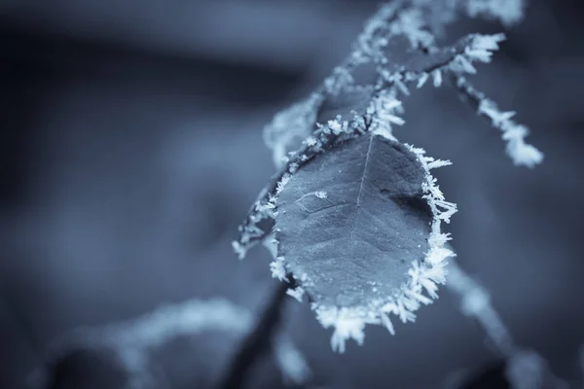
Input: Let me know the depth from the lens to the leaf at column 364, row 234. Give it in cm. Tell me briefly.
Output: 10.2 centimeters, roughly.
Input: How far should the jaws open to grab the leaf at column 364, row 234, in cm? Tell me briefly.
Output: Approximately 2.4 centimeters.
